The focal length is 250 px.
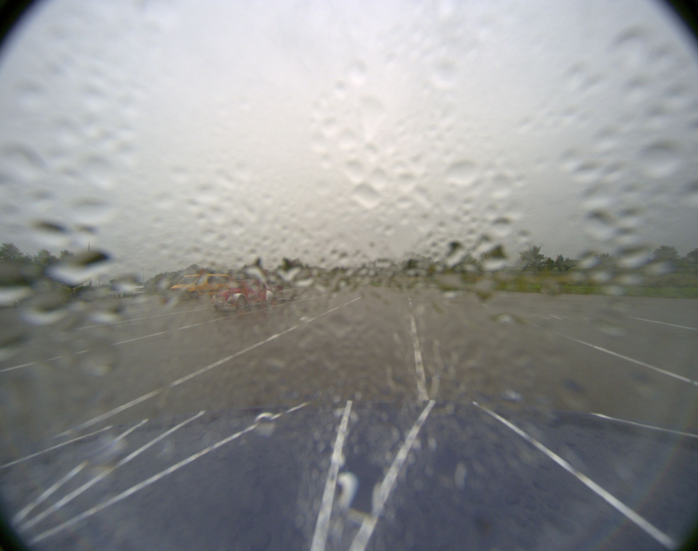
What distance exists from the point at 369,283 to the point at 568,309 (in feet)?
76.8

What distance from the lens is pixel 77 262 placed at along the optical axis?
30.3m

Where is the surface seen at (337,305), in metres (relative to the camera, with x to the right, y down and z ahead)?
(-0.77, 1.58, 14.13)

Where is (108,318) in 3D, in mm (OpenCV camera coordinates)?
(-11154, 1846, 11281)

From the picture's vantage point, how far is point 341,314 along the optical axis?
35.7 ft

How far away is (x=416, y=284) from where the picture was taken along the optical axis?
90.8 feet

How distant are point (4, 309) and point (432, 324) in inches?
1207

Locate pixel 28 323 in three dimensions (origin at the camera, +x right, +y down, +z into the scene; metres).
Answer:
(-13.13, 1.86, 10.01)

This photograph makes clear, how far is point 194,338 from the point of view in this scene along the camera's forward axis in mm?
7001

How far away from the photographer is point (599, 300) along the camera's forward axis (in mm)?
12183

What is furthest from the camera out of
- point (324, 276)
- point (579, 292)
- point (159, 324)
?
point (324, 276)

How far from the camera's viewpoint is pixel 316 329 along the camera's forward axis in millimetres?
7891

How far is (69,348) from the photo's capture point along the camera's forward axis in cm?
618

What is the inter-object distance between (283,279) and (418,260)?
1649 inches

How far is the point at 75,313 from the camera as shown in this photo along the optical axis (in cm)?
1343

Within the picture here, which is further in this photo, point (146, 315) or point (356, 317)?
point (146, 315)

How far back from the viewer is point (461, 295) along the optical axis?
17299 millimetres

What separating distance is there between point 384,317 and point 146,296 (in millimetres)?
62668

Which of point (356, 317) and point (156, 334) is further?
point (356, 317)

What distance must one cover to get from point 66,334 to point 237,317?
17.0 feet

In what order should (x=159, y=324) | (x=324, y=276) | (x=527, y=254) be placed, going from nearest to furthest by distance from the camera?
(x=159, y=324) → (x=527, y=254) → (x=324, y=276)

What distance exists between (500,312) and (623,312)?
427 cm
